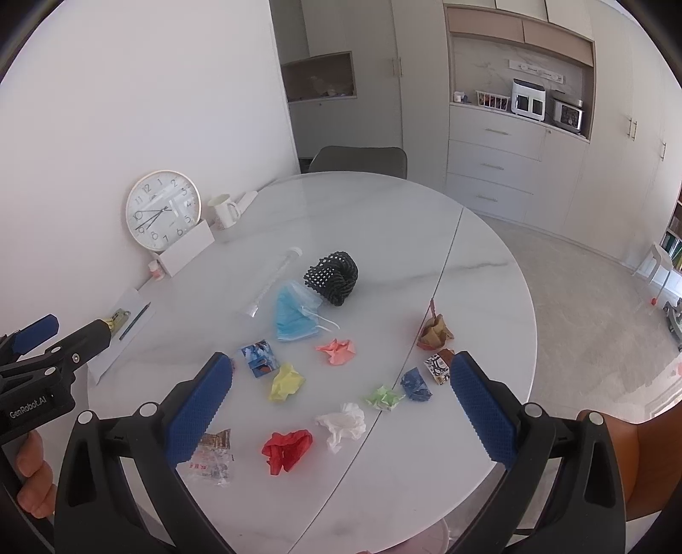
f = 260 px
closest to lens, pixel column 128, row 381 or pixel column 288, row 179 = pixel column 128, row 381
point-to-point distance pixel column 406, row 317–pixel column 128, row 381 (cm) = 65
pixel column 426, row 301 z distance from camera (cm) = 52
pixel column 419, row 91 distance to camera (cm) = 159
